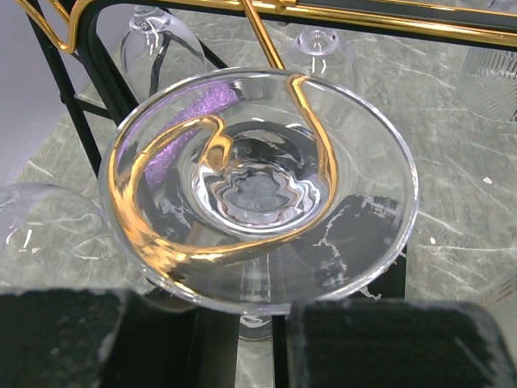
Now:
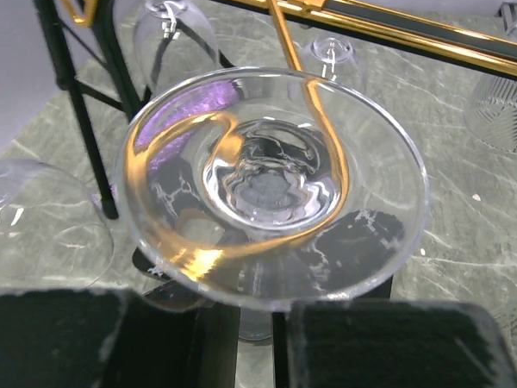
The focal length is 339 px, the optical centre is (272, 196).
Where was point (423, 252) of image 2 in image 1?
[433, 241]
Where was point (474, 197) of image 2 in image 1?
[485, 180]
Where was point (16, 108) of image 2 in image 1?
[29, 130]
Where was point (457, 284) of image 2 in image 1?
[470, 271]
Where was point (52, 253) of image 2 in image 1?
[69, 266]
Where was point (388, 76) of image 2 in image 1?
[388, 63]
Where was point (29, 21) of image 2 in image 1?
[35, 47]
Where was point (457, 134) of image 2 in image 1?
[463, 116]
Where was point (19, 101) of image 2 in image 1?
[31, 123]
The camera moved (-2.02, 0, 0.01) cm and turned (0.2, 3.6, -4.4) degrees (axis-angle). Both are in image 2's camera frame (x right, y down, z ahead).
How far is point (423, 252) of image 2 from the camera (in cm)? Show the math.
In image 1: (433, 241)
Lens distortion: small
Without the rotation = (433, 241) rotated by (-0.2, -3.6, 4.4) degrees = (404, 252)
Disparity in x = 404 − 423 = -19 px
Pixels from centre = 404 − 272 = 132 px
Depth = (focal length × move right − pixels from centre × move ahead) ÷ disparity = (339 × (-2.02) − 132 × 0.01) ÷ (-19) = (-684.78 − 1.32) ÷ (-19) = -686.1 ÷ (-19) = 36.1 cm
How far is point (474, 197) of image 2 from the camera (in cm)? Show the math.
In image 1: (485, 180)
Lens distortion: small
Without the rotation = (485, 180) rotated by (-0.2, -3.6, 4.4) degrees = (457, 197)
Disparity in x = 457 − 474 = -17 px
Pixels from centre = 457 − 272 = 185 px
Depth = (focal length × move right − pixels from centre × move ahead) ÷ disparity = (339 × (-2.02) − 185 × 0.01) ÷ (-17) = (-684.78 − 1.85) ÷ (-17) = -686.63 ÷ (-17) = 40.4 cm
